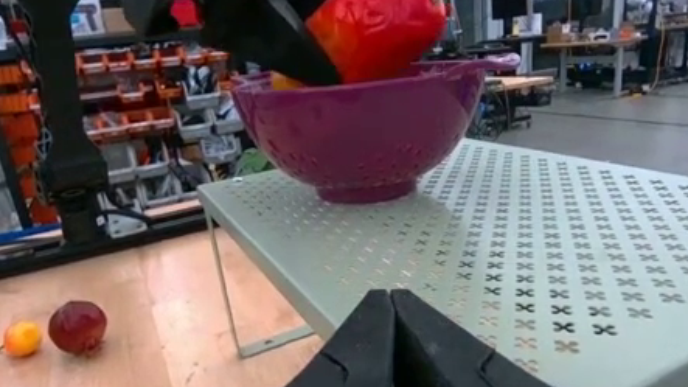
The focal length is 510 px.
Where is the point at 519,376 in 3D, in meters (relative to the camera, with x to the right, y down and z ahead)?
(0.023, 0.024, 0.065)

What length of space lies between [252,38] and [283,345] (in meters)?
0.262

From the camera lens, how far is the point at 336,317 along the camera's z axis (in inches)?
6.84

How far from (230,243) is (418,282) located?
1.757 feet

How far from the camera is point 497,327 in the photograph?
0.511ft

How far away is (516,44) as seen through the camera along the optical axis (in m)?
5.274

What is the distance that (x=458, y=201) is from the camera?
28.3cm

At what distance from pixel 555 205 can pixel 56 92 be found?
57.9 cm

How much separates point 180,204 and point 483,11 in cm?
501.0

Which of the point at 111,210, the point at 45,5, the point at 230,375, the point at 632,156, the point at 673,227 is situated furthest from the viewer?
the point at 632,156

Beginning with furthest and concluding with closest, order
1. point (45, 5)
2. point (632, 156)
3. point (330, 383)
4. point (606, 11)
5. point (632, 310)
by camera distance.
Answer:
point (606, 11)
point (632, 156)
point (45, 5)
point (632, 310)
point (330, 383)

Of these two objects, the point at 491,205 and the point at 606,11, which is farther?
the point at 606,11

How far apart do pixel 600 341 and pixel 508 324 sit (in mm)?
26

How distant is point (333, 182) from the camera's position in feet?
0.918

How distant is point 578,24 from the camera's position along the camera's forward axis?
529.7 cm

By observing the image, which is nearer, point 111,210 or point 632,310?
point 632,310

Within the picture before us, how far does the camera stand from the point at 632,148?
390.7cm

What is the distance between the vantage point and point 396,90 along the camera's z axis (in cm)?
24.1

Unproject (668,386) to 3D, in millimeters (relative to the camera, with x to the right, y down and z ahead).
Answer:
(87, 51, 131)

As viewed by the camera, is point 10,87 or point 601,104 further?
point 601,104

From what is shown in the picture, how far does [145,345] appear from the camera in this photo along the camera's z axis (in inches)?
17.87

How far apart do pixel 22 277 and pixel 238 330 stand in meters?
0.385

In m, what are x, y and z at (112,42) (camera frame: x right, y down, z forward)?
(-1.044, -0.676, 2.292)
